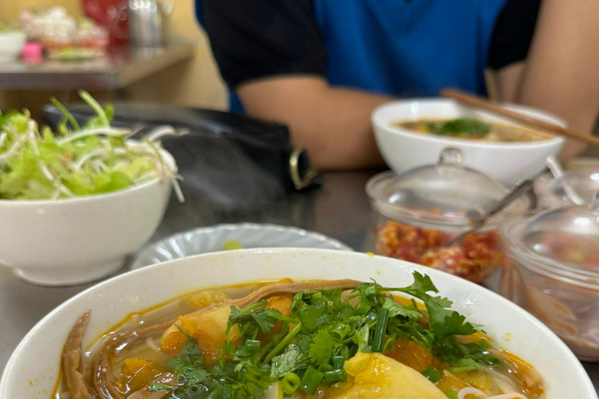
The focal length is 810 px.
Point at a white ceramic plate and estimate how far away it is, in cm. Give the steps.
Pixel: (235, 234)
Endpoints: (141, 251), (350, 248)
Span in pixels = sqrt((350 - 141)^2 + (251 - 248)^2) = 209 px
Physical span ≈ 15.1 cm
Distance from the camera = focal length * physical span / span in pixels = 810 * 15.1 / 209 = 58.5 cm
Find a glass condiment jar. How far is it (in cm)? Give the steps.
Pixel: (441, 217)
Endpoints: (367, 193), (497, 231)
Span in pixels = sqrt((497 - 367)^2 + (231 - 193)^2) = 135 px
Physical span ≈ 9.3 cm
Distance from the camera = focal length * physical span / span in pixels = 810 * 9.3 / 135 = 55.8 cm
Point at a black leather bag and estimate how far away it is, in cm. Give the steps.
Pixel: (217, 150)
Endpoints: (47, 106), (318, 183)
Span in pixels = sqrt((318 - 47)^2 + (183 - 106)^2) = 282 px
Physical span ≈ 24.5 cm
Distance from the camera = focal length * physical span / span in pixels = 810 * 24.5 / 282 = 70.4 cm
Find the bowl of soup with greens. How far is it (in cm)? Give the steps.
Pixel: (462, 133)
Endpoints: (373, 127), (559, 149)
Span in pixels = sqrt((559 - 373)^2 + (149 - 127)^2) = 187 px
Physical span ≈ 17.0 cm
Distance from the camera = focal length * physical span / span in pixels = 810 * 17.0 / 187 = 73.6 cm
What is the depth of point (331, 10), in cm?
94.4
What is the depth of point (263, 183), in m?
0.704
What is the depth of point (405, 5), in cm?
93.0
